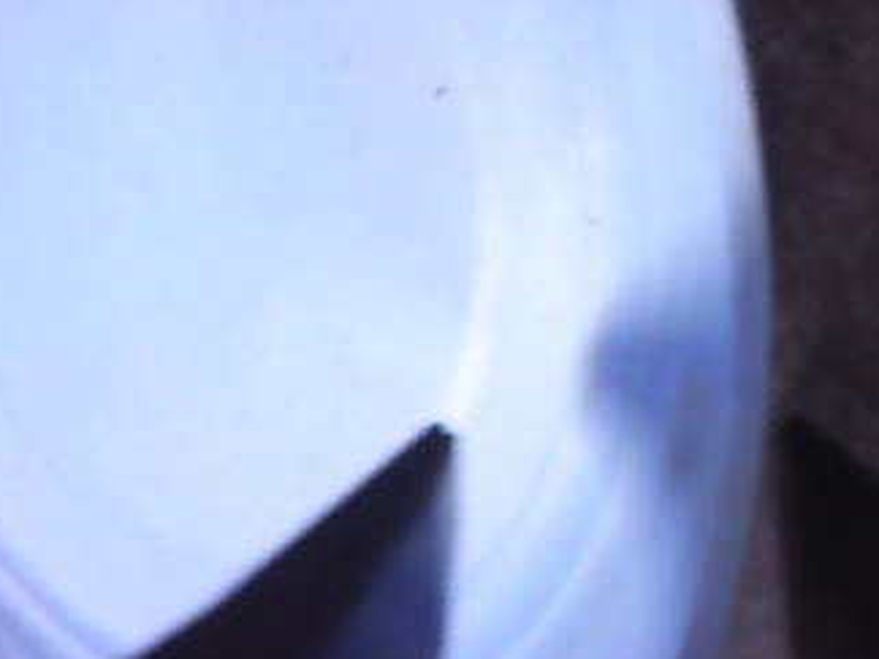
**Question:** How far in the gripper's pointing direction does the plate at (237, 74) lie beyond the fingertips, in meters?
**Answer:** 0.045

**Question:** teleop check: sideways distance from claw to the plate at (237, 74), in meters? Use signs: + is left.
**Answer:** 0.048

